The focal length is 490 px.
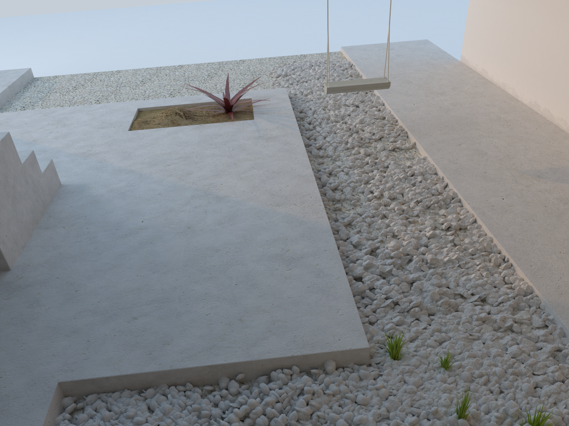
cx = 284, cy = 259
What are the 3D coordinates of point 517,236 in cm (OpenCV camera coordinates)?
(121, -12, 255)

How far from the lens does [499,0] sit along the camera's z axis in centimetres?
429

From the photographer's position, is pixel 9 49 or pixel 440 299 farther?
pixel 9 49

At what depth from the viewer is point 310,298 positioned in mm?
2154

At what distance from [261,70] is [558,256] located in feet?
13.6

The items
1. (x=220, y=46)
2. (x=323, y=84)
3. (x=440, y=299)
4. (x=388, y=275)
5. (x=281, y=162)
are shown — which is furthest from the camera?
(x=220, y=46)

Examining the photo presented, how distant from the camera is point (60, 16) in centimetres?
1326

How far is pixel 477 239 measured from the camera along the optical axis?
260 cm

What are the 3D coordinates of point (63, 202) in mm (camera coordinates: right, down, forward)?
(-1360, -348, 3013)

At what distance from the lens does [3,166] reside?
2497 millimetres

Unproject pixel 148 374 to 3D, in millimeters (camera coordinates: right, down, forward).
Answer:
(-519, 442, 1874)

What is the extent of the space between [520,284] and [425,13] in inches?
406

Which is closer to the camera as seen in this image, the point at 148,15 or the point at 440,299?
the point at 440,299

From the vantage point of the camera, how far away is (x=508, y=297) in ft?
7.22

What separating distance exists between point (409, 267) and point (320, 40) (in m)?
8.03

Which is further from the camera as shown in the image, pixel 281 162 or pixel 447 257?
pixel 281 162

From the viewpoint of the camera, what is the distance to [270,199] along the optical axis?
290cm

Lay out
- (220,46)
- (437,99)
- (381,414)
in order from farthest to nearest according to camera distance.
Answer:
(220,46)
(437,99)
(381,414)

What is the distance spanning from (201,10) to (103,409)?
42.9ft

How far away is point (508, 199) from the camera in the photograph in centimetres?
285

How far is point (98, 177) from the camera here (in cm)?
328

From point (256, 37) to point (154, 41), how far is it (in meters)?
2.13

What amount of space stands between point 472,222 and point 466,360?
1066 mm
